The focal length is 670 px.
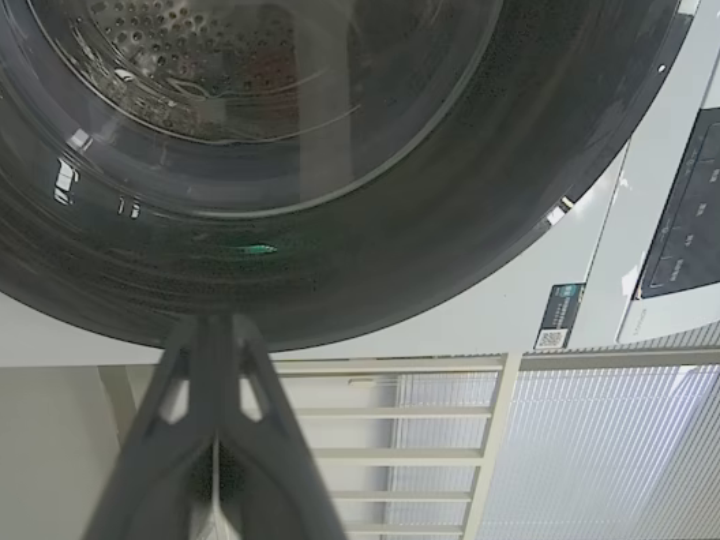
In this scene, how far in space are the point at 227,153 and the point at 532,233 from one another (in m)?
0.202

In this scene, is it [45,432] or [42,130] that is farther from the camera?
[45,432]

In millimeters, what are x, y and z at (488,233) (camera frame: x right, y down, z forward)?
(79, -21, 435)

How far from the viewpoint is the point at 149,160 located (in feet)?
1.466

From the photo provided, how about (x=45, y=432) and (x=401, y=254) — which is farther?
(x=45, y=432)

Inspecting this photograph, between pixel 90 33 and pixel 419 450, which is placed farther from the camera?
pixel 419 450

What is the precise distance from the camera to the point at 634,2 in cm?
36.7

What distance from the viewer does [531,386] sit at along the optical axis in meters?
2.149

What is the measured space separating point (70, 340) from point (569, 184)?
37.8 cm

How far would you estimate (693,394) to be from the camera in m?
2.287

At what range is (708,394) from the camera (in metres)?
2.294

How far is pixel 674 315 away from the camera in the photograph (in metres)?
0.577

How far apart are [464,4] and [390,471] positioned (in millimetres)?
1920

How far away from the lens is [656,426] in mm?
2358

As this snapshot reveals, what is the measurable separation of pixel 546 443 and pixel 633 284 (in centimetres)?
191.8

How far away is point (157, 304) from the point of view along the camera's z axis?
44.1cm

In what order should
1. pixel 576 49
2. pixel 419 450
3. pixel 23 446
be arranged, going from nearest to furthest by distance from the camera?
pixel 576 49
pixel 23 446
pixel 419 450

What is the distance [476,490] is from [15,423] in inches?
58.96

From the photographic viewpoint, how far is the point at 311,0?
0.413 m

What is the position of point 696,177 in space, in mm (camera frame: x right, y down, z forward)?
(223, -61, 498)

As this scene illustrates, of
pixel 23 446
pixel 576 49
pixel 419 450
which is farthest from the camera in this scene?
pixel 419 450

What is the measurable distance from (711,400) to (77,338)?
7.400 ft

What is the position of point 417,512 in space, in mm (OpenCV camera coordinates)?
(195, 818, 2305)
